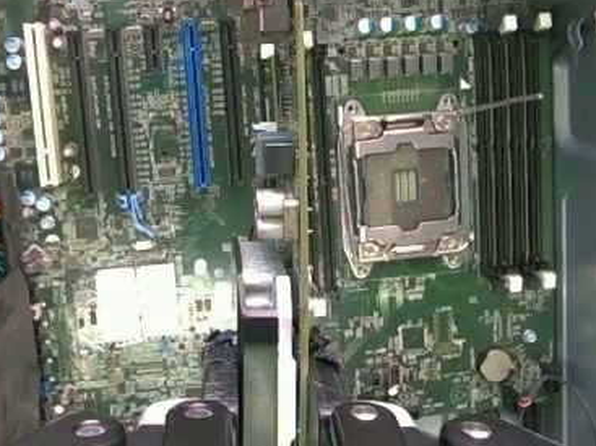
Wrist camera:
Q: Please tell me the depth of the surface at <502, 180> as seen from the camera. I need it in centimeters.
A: 38.4 cm
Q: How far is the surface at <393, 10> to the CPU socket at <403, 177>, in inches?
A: 3.7 in
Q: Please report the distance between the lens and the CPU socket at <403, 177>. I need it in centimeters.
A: 37.2 cm
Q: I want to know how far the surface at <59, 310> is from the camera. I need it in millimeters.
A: 357 mm
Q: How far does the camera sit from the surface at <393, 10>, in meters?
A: 0.355 m
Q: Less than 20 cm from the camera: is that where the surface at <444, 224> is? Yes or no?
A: no
